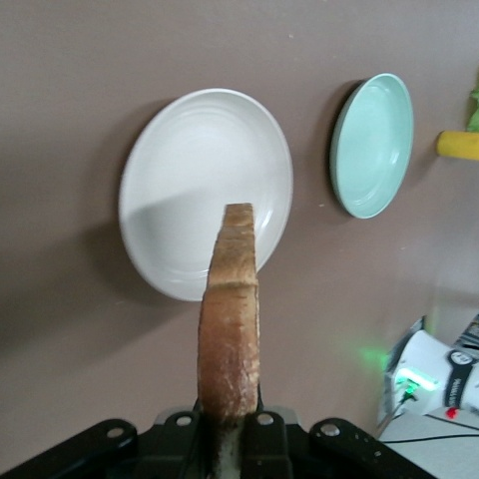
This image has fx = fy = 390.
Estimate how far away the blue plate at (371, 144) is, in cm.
53.2
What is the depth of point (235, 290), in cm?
12.1
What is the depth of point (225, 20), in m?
0.352
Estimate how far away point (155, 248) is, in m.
0.350
